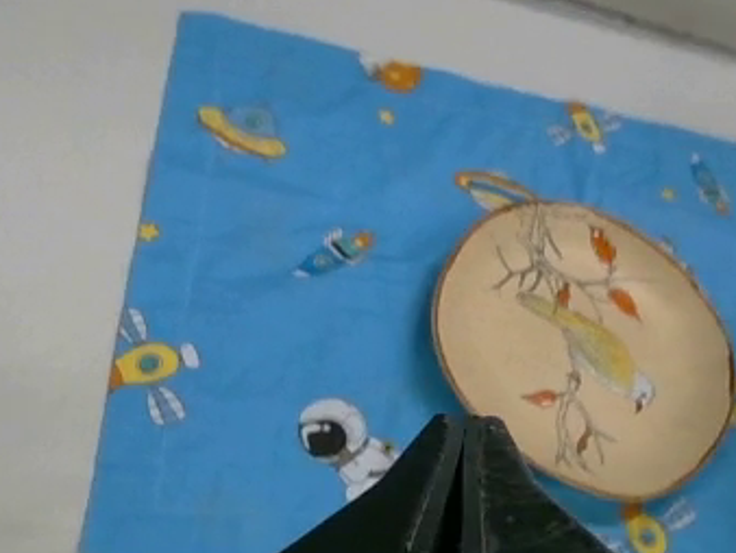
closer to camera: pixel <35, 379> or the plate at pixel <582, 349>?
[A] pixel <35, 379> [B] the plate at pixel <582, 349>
[A]
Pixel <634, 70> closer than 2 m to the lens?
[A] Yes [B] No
[A]
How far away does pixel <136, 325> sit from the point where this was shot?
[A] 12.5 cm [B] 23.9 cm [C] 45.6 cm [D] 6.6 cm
[C]
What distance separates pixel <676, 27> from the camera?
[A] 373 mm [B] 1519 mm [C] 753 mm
[C]
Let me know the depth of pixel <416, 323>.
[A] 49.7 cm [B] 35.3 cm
[A]
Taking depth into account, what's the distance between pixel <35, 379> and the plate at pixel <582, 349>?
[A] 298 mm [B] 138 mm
[A]
